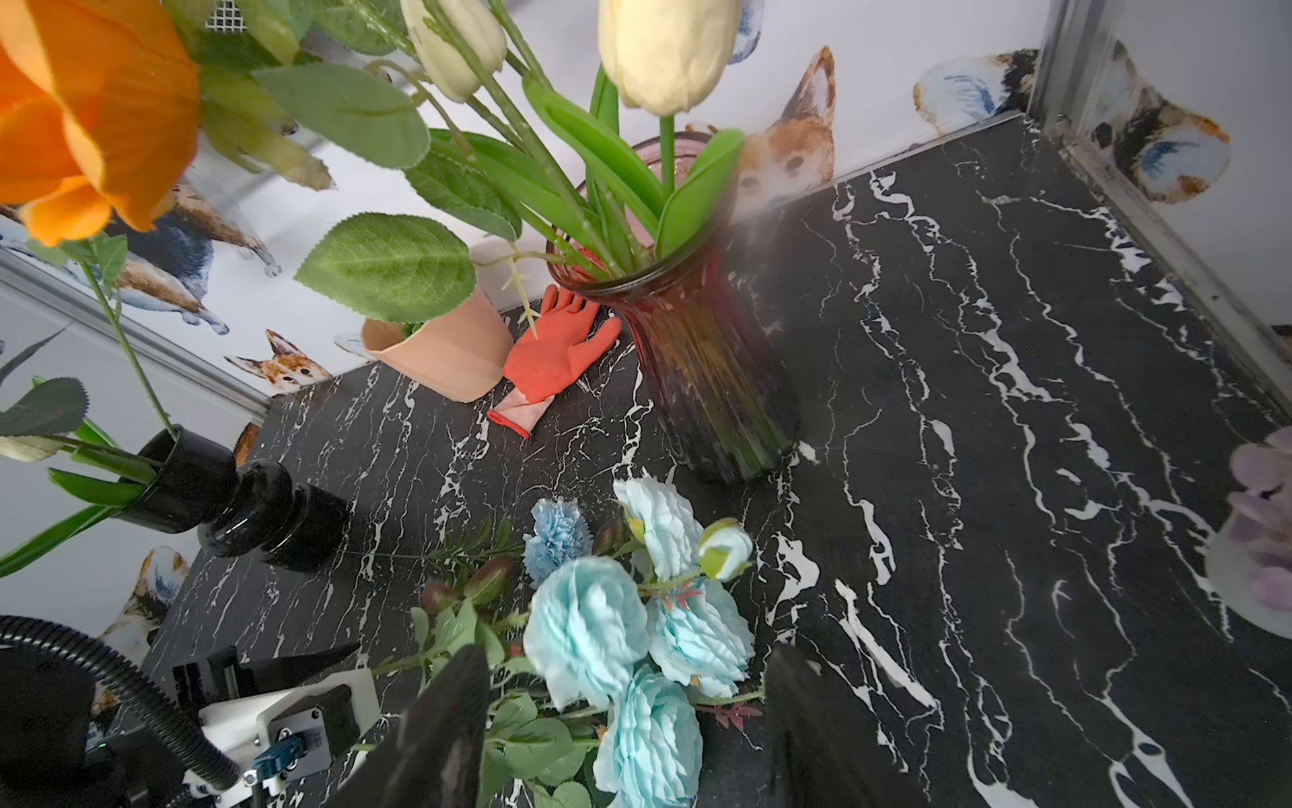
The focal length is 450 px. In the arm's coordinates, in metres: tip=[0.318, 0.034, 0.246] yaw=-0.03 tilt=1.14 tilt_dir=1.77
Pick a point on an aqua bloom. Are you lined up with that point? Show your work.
Aqua bloom: at (653, 747)
Going straight down, the gripper lands at: (803, 729)
Error right in the picture ≈ -0.070 m
Error up in the picture ≈ -0.010 m
Picture right, in the arm's axes = (cos(yaw), sin(yaw)) = (cos(-0.03), sin(-0.03)) = (1.000, -0.030)
Picture up, in the arm's axes = (-sin(yaw), cos(yaw)) = (0.030, 1.000)
Move = error right × picture right + error up × picture up = -0.070 × (1.000, -0.030) + (-0.010) × (0.030, 1.000) = (-0.070, -0.008) m
Target = tip + move = (0.318, 0.034) + (-0.070, -0.008) = (0.248, 0.026) m
Distance to move = √((-0.070)² + (-0.008)²) = 0.070 m
Lined up (within 0.02 m)? 0.070 ≥ 0.02, so no
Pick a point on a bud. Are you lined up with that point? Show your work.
Bud: at (491, 579)
Going straight down, the gripper lands at: (803, 729)
Error right in the picture ≈ -0.215 m
Error up in the picture ≈ 0.094 m
Picture right, in the arm's axes = (cos(yaw), sin(yaw)) = (cos(-0.03), sin(-0.03)) = (1.000, -0.030)
Picture up, in the arm's axes = (-sin(yaw), cos(yaw)) = (0.030, 1.000)
Move = error right × picture right + error up × picture up = -0.215 × (1.000, -0.030) + 0.094 × (0.030, 1.000) = (-0.212, 0.100) m
Target = tip + move = (0.318, 0.034) + (-0.212, 0.100) = (0.106, 0.134) m
Distance to move = √((-0.212)² + 0.100²) = 0.234 m
Lined up (within 0.02 m)? 0.234 ≥ 0.02, so no
